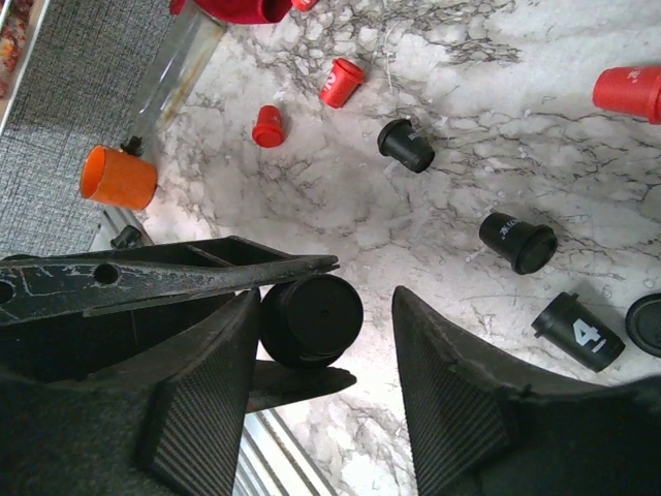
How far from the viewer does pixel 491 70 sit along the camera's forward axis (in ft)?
1.08

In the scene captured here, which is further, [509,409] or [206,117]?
[206,117]

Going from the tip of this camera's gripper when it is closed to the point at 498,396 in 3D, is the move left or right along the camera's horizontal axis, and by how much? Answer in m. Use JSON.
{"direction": "right", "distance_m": 0.030}

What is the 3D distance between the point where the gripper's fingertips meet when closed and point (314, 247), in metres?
0.27

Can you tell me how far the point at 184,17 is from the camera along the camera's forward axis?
0.59 meters

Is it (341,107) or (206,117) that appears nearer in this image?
(341,107)

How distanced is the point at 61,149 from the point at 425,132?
62.5 cm

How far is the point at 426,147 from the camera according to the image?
0.33 meters

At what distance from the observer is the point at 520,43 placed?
12.47 inches

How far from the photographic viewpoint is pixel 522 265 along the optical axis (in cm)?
26.3

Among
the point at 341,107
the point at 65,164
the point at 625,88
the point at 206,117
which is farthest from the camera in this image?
the point at 65,164

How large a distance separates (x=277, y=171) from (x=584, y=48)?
0.31 m

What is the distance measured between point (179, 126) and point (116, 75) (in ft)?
0.53

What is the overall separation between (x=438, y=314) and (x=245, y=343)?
58mm

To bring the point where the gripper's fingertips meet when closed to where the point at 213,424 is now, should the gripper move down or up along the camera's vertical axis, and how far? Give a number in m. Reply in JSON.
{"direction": "down", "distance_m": 0.021}

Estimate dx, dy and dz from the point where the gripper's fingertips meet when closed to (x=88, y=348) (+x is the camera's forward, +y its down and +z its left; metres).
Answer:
(0.008, 0.020, 0.090)

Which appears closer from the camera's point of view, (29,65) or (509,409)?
(509,409)

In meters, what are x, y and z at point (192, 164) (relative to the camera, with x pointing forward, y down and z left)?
(0.590, -0.125, 0.204)

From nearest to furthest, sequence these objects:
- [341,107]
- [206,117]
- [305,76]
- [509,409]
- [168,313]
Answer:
[509,409], [168,313], [341,107], [305,76], [206,117]

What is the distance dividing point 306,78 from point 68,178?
1.607 feet

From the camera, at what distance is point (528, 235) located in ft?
0.85

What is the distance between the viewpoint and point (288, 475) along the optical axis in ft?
1.25

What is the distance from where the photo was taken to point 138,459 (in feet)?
0.20

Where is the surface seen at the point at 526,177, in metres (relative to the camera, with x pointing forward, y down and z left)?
(0.296, -0.054, -0.142)

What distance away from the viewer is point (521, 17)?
0.32 metres

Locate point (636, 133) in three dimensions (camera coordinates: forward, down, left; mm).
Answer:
(258, -75, -196)

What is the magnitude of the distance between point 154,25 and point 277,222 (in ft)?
1.57
